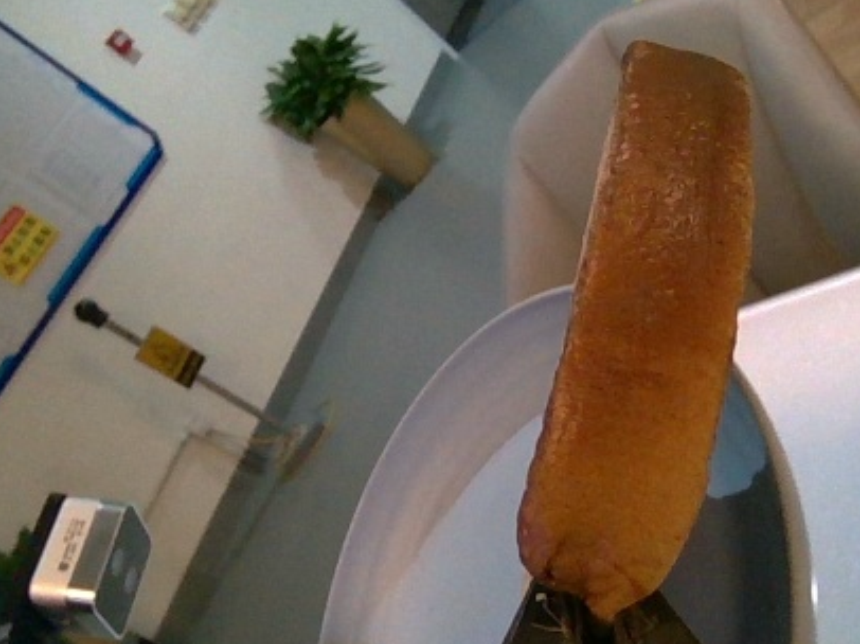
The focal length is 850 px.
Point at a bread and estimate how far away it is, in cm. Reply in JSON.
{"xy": [617, 477], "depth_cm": 9.0}
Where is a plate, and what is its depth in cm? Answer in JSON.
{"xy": [428, 583], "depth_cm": 28.7}
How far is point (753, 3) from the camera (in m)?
0.703
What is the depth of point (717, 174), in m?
0.101
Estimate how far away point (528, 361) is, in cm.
26.5
